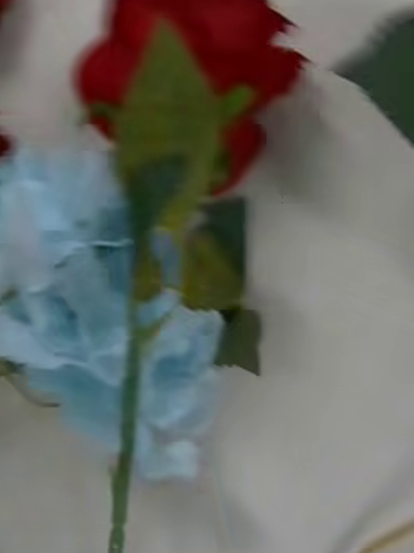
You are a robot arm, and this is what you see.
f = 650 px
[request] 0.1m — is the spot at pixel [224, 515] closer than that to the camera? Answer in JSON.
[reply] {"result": false}
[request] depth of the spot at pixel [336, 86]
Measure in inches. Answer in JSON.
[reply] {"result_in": 11.1}
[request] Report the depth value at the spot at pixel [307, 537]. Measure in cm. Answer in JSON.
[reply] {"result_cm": 27.5}
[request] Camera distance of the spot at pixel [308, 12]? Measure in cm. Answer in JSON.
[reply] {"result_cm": 28.9}
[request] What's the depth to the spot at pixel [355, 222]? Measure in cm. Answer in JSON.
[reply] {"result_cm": 27.6}
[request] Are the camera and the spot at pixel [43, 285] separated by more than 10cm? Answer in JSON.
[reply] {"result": true}
